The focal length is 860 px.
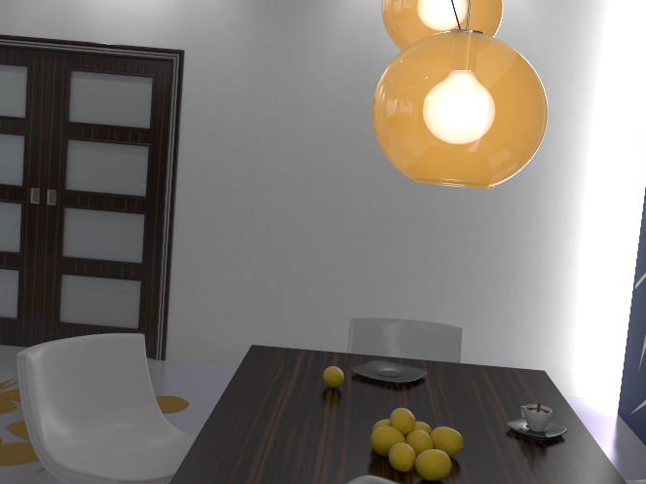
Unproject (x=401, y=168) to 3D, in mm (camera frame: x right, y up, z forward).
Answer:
(159, 147, 1732)

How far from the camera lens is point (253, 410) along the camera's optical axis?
2.56 m

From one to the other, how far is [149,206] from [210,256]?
522mm

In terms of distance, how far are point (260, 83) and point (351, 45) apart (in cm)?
64

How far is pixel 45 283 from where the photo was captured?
231 inches

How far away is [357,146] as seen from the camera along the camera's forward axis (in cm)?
562

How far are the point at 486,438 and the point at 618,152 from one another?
11.7ft

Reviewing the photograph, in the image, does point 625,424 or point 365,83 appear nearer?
point 625,424

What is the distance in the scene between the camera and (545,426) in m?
2.52

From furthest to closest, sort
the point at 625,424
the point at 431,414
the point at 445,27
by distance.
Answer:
the point at 625,424 → the point at 431,414 → the point at 445,27

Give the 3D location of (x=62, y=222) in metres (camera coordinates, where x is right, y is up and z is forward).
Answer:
(-1.73, 0.13, 5.81)

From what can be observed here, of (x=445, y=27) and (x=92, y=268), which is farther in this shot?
(x=92, y=268)

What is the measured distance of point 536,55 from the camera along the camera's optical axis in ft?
18.0

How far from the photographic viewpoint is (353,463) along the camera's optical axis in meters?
2.20

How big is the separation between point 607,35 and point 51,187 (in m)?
3.76

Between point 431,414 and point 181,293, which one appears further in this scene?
point 181,293

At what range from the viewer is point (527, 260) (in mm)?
5645

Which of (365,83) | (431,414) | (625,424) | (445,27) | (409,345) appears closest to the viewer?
(445,27)

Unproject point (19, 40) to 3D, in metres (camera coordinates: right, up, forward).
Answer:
(-1.96, 1.30, 5.66)

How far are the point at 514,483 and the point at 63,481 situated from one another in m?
1.47

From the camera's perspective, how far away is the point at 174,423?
4.68m

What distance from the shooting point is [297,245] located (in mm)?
5725

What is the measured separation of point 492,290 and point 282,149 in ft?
5.48
